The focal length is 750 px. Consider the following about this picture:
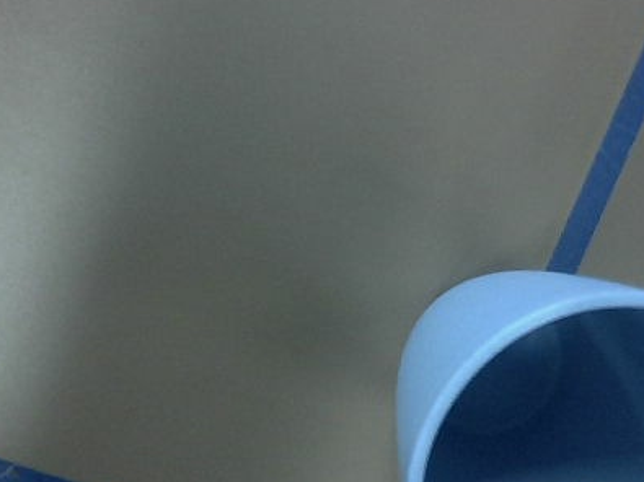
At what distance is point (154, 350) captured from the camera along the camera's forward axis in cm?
25.7

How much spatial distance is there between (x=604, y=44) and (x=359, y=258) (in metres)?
0.11

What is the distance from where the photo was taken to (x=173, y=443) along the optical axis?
10.25 inches

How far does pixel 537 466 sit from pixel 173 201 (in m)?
0.15

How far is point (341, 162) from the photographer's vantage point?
0.25 metres

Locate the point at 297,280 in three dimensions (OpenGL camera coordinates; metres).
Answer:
(-0.008, -0.014, -0.257)

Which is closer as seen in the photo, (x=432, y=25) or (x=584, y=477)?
(x=584, y=477)

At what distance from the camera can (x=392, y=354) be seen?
260 millimetres

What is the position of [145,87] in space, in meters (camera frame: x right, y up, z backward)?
(-0.056, 0.050, -0.249)

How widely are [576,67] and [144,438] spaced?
19.4cm

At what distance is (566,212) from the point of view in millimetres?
257

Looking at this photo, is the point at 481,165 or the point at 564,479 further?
the point at 481,165

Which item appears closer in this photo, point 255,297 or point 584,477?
point 584,477

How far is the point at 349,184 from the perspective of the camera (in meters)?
0.25

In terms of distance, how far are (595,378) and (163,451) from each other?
14.7 cm

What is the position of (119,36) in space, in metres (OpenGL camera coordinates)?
(-0.064, 0.065, -0.247)

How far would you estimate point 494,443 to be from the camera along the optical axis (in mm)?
257

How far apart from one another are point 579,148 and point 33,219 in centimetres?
18.3

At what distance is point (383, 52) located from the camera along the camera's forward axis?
0.25 meters

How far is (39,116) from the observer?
24.9 cm

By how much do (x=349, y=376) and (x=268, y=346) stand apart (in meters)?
0.03
